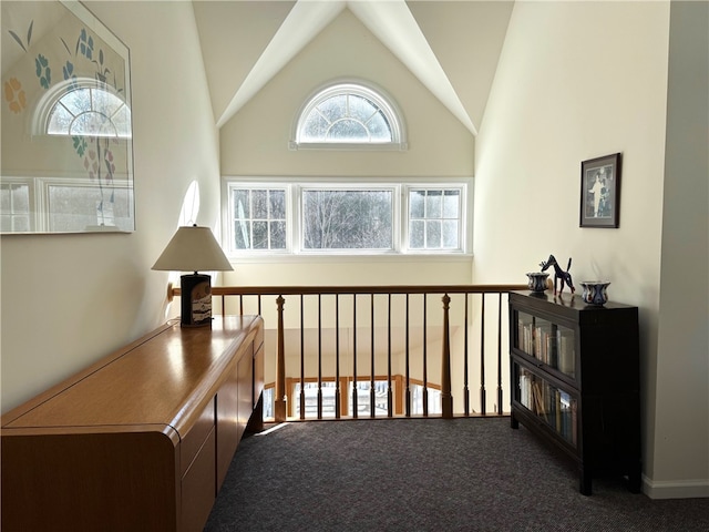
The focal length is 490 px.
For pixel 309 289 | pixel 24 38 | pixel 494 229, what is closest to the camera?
pixel 24 38

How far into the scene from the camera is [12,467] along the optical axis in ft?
3.96

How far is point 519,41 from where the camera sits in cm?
379

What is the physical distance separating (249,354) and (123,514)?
1254mm

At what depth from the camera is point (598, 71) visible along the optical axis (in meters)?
2.67

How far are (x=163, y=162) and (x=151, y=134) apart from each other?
0.26 metres

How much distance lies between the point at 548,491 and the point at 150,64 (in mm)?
3023

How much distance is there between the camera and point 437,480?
7.68ft

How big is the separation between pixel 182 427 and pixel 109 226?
1.24m

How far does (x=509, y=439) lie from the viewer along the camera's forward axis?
279 cm

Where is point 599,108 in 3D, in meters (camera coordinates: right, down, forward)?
(1.33, -0.86, 2.67)

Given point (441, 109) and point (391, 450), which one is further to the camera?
point (441, 109)

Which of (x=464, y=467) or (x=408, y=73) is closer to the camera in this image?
(x=464, y=467)

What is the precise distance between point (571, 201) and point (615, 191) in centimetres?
57

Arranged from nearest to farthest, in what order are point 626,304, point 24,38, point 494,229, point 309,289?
1. point 24,38
2. point 626,304
3. point 309,289
4. point 494,229

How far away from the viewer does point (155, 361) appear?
1.92 meters

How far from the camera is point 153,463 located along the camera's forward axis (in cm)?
123

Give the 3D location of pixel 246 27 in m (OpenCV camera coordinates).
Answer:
(-0.85, -1.87, 3.86)

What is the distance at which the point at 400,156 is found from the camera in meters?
5.04

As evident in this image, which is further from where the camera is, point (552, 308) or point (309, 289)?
point (309, 289)

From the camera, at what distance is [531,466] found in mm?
2477

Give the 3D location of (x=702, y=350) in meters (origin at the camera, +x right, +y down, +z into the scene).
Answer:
(1.55, 0.38, 2.19)

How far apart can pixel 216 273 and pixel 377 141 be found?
2.09m
